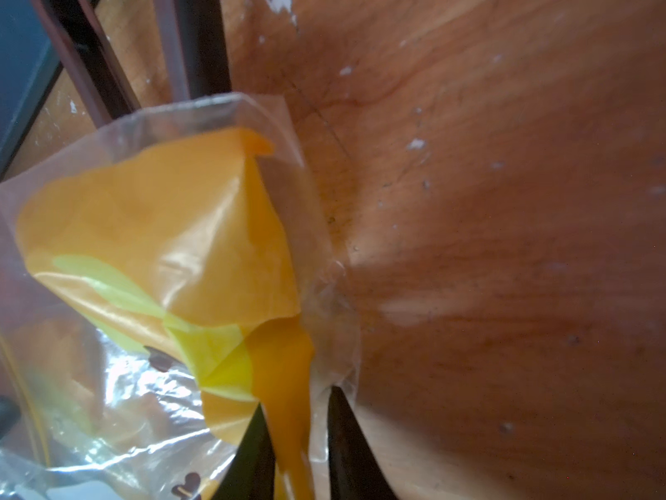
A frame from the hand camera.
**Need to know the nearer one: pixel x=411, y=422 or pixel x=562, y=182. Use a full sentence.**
Out of pixel x=411, y=422 and pixel x=562, y=182, closest to the camera is pixel x=562, y=182.

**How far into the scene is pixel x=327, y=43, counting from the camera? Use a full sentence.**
Pixel x=327, y=43 has a depth from the camera of 7.8 centimetres.

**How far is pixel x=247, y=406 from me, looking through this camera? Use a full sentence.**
Along the camera's viewing axis, pixel x=247, y=406 is 7.8 centimetres out.

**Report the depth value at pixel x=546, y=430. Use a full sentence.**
The estimated depth of pixel x=546, y=430 from the camera is 7.9 centimetres.

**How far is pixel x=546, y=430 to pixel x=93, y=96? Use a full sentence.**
Taking depth into account, pixel x=546, y=430 and pixel x=93, y=96 are 16.5 centimetres apart.

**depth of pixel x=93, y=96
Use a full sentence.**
The depth of pixel x=93, y=96 is 8.6 centimetres.

